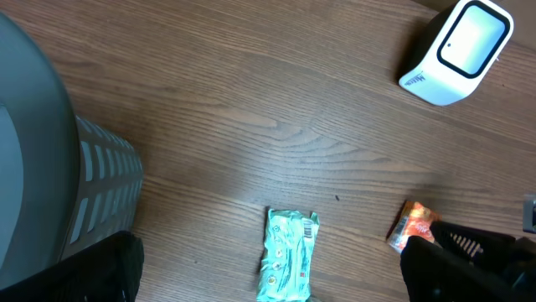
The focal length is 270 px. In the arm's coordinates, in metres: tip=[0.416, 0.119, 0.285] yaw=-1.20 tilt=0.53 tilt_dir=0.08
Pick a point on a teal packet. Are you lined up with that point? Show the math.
Teal packet: pixel (291, 227)
Spot straight below the gripper: (233, 185)
Gap right in the image: about 0.077 m
Gap up in the image: about -0.056 m
Image right, in the arm's axes = (cos(yaw), sin(yaw)) = (cos(-1.20), sin(-1.20)) = (0.362, -0.932)
Image up, in the arm's axes = (-sin(yaw), cos(yaw)) = (0.932, 0.362)
Move = gap right * image right + gap up * image up = 0.077 * (0.362, -0.932) + (-0.056) * (0.932, 0.362) = (-0.024, -0.092) m
Goal = tip + move = (0.416, 0.119) + (-0.024, -0.092) = (0.392, 0.027) m
Length of the move = sqrt((-0.024)^2 + (-0.092)^2) = 0.095 m
Lined up (within 0.02 m)? 0.095 >= 0.02, so no
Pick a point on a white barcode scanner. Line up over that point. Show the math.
White barcode scanner: pixel (467, 33)
Spot straight below the gripper: (233, 185)
Gap right in the image: about 0.300 m
Gap up in the image: about 0.206 m
Image right, in the arm's axes = (cos(yaw), sin(yaw)) = (cos(-1.20), sin(-1.20)) = (0.362, -0.932)
Image up, in the arm's axes = (-sin(yaw), cos(yaw)) = (0.932, 0.362)
Move = gap right * image right + gap up * image up = 0.300 * (0.362, -0.932) + 0.206 * (0.932, 0.362) = (0.301, -0.205) m
Goal = tip + move = (0.416, 0.119) + (0.301, -0.205) = (0.717, -0.086) m
Length of the move = sqrt(0.301^2 + (-0.205)^2) = 0.364 m
Lined up before the move (within 0.02 m)? 0.364 >= 0.02, so no
